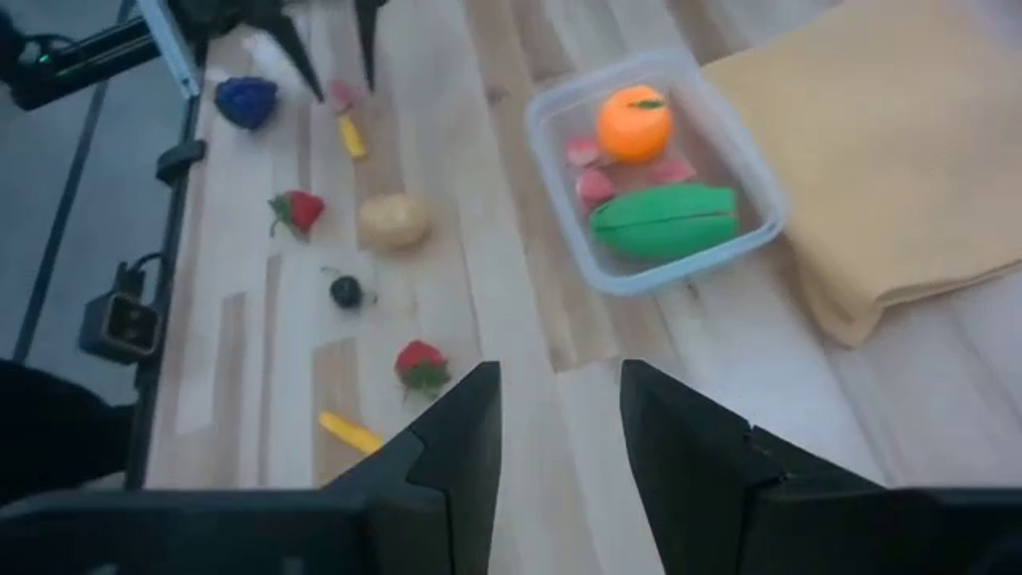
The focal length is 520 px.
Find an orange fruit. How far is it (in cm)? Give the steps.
Position in the image: (633, 118)
Edges: (633, 87), (633, 162)
Apparent size = 162 - 87 = 75 px
Actual size ~ 5.2 cm
Depth = focal length * actual size / apparent size = 520 * 5.2 / 75 = 36.1 cm
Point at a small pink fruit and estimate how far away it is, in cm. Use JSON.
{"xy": [594, 186], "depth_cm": 36.7}
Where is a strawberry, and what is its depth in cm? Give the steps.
Position in the image: (296, 206)
Edges: (296, 190), (296, 237)
Apparent size = 237 - 190 = 47 px
Actual size ~ 4.2 cm
Depth = focal length * actual size / apparent size = 520 * 4.2 / 47 = 46.5 cm
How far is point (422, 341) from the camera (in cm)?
37.6
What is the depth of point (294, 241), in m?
0.452
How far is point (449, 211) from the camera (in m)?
0.422
